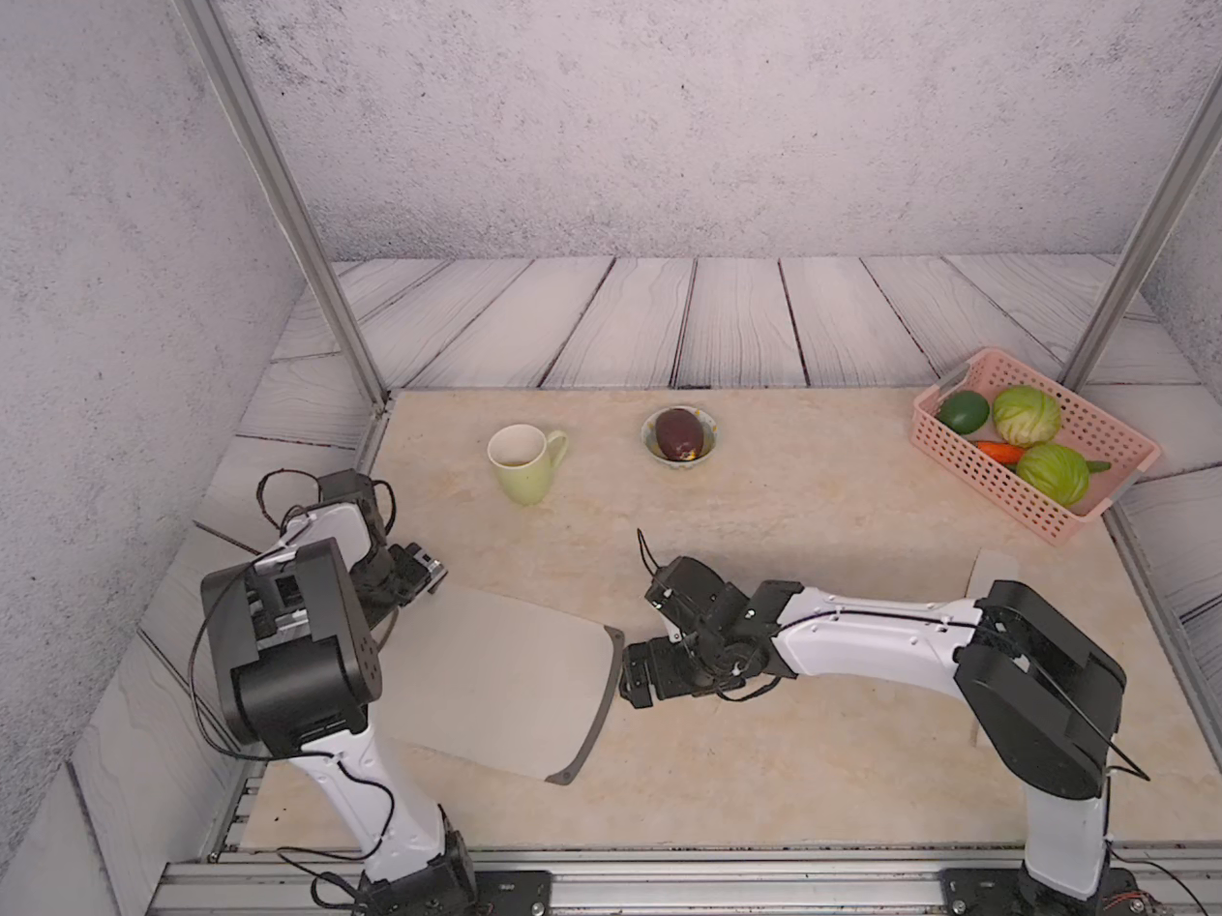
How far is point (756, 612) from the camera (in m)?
0.665
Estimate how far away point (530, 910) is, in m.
0.741
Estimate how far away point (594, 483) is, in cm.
111.9
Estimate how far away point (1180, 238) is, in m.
0.999
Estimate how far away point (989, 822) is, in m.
0.806
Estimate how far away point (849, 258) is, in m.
1.080
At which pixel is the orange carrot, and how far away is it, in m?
(1003, 454), 1.108 m
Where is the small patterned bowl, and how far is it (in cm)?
(680, 437), 108.9 cm
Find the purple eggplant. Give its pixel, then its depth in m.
(679, 432), 1.100 m
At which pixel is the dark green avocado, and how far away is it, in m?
(964, 412), 1.151 m
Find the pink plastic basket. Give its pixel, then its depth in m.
(1087, 426), 1.113 m
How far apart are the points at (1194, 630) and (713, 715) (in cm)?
65.8
